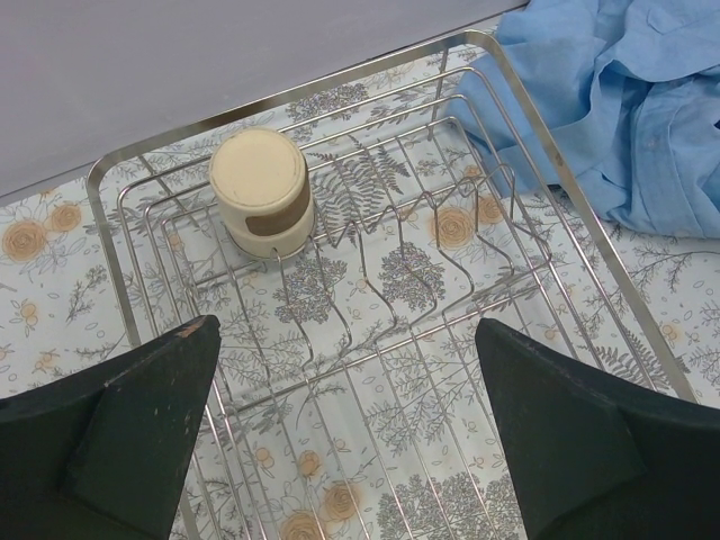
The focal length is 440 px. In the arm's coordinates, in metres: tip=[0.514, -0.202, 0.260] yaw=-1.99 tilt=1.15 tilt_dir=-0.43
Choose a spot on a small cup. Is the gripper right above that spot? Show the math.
Small cup: at (259, 168)
Spot straight below the gripper: (340, 369)
Gap right in the picture ≈ -0.056 m
Gap up in the picture ≈ 0.124 m
Picture right, in the arm's axes = (cos(yaw), sin(yaw)) = (cos(-1.99), sin(-1.99)) = (-0.407, -0.913)
Picture up, in the arm's axes = (-sin(yaw), cos(yaw)) = (0.913, -0.407)
Move = gap right × picture right + gap up × picture up = -0.056 × (-0.407, -0.913) + 0.124 × (0.913, -0.407) = (0.136, 0.001) m
Target = tip + move = (0.514, -0.202) + (0.136, 0.001) = (0.650, -0.201) m
Length of the move = √(0.136² + 0.001²) = 0.136 m
Lined up (within 0.02 m)? 0.136 ≥ 0.02, so no
